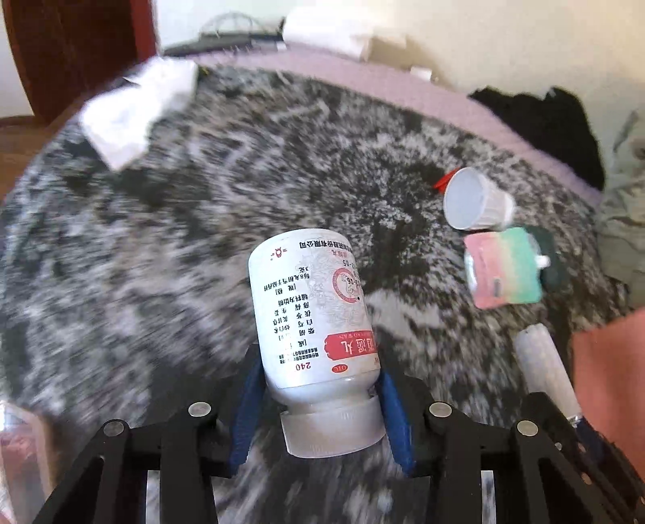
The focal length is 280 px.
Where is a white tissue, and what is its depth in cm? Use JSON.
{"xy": [117, 121], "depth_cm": 20.5}
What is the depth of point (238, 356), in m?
0.181
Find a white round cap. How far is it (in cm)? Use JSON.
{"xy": [350, 428], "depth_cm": 8.8}
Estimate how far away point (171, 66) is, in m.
0.215
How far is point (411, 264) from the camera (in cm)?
23.5
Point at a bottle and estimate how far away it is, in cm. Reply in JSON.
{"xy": [321, 364], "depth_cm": 9.2}
